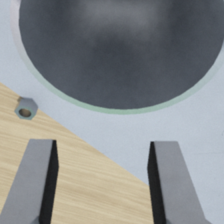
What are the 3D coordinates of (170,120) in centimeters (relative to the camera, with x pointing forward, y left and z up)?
(28.3, -4.8, -0.7)

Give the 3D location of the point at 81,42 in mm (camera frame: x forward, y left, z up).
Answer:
(152, 14, 32)

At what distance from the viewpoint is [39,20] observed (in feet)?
0.419

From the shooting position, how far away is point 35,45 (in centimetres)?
12.5

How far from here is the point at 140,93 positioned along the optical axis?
0.459 ft

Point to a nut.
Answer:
(24, 112)

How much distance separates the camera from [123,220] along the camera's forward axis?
16.49 inches

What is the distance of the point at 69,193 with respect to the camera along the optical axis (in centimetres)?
38.4

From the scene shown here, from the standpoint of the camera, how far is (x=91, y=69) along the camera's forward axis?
0.147 m

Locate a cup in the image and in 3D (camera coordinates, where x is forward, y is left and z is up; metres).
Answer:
(123, 19), at (0.172, -0.006, 0.048)

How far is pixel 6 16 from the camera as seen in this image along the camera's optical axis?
0.220 m

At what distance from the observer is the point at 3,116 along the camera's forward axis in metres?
0.297
